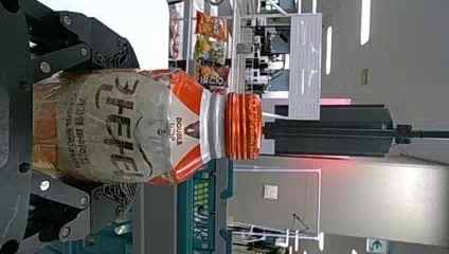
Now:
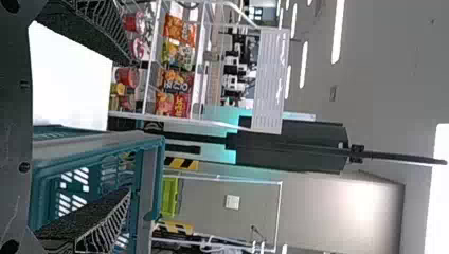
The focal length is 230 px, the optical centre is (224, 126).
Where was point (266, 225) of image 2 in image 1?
[306, 213]
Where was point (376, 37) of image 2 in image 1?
[412, 11]
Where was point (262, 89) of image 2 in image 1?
[297, 78]
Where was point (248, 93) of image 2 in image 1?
[270, 86]
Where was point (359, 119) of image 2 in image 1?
[397, 100]
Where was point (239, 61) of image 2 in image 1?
[260, 54]
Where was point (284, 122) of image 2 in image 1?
[322, 107]
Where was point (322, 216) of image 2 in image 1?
[365, 202]
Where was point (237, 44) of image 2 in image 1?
[257, 37]
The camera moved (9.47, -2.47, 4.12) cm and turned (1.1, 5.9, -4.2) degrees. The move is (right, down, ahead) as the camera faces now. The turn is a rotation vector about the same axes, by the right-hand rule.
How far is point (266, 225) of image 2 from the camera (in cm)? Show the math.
In image 1: (306, 213)
Lens distortion: small
Corrected for the turn = (306, 213) rotated by (-1.1, -5.9, 4.2) degrees = (274, 220)
Shift in x = 274 - 266 = 8 px, too small to triangulate
Estimated depth ≈ 218.3 cm
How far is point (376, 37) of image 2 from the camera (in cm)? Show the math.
In image 1: (412, 11)
Lens distortion: small
Corrected for the turn = (412, 11) rotated by (-1.1, -5.9, 4.2) degrees = (381, 37)
Shift in x = 381 - 376 = 5 px, too small to triangulate
Estimated depth ≈ 283.4 cm
